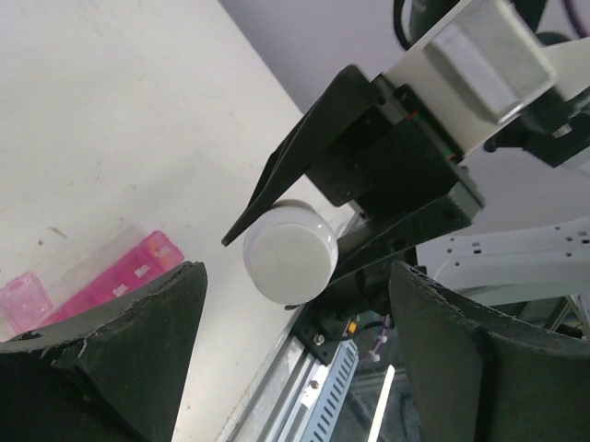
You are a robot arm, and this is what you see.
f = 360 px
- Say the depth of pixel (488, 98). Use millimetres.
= 132
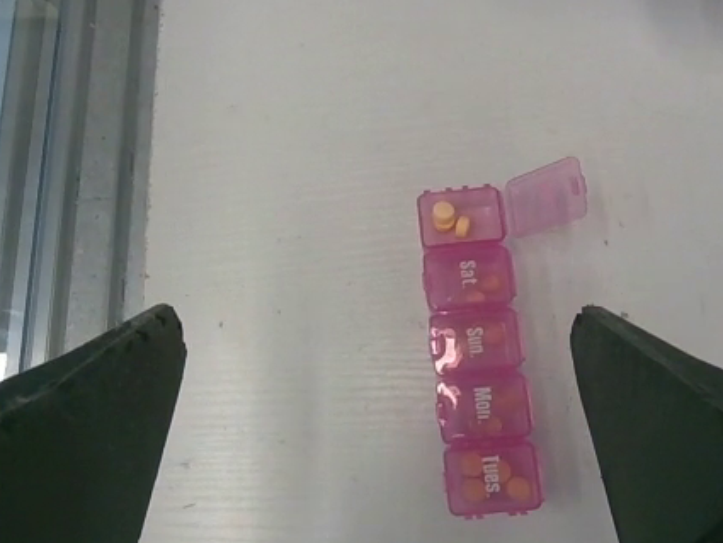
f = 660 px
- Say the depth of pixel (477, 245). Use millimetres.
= 296
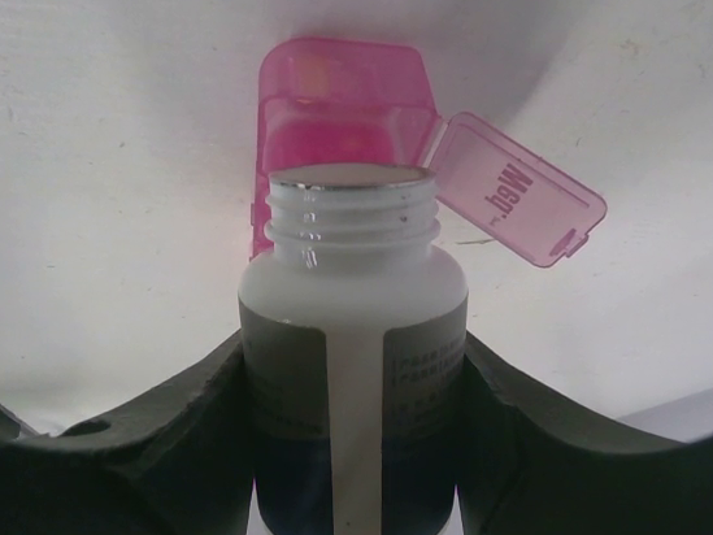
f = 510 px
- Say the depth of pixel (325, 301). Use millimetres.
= 90
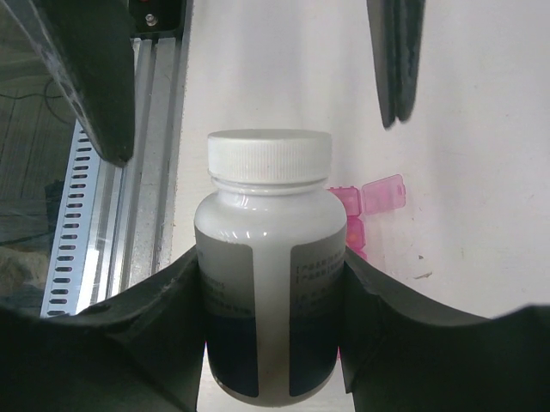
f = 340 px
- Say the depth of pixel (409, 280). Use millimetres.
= 291
